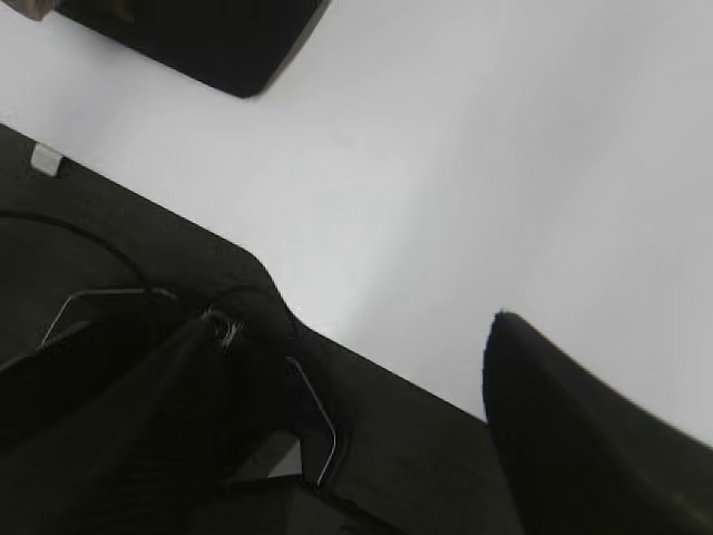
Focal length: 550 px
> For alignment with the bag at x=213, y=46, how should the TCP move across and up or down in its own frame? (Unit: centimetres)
7.7 cm to the left, 4.7 cm up
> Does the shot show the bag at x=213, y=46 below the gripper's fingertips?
no
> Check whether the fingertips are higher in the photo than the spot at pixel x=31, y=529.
yes
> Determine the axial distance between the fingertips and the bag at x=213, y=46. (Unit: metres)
0.244 m
